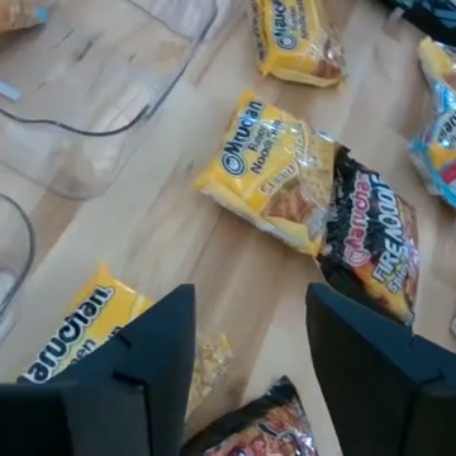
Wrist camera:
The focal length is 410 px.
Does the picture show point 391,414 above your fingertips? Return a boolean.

False.

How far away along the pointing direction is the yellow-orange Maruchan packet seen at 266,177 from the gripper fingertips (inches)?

9.1 in more.

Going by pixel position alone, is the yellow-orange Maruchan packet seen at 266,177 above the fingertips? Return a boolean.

True.

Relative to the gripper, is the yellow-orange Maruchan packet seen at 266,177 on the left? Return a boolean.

false

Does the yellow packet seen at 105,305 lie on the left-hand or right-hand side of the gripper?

From what I can see, left.

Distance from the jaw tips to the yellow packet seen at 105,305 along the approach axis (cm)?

Approx. 13.2 cm.

